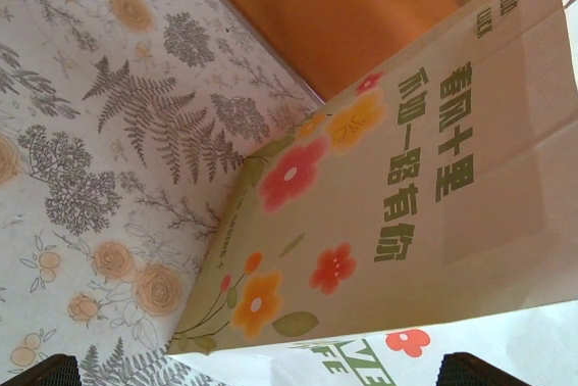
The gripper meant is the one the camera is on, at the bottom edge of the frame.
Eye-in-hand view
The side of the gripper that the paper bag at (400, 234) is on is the right.
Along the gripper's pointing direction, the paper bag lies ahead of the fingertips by 89 millimeters.
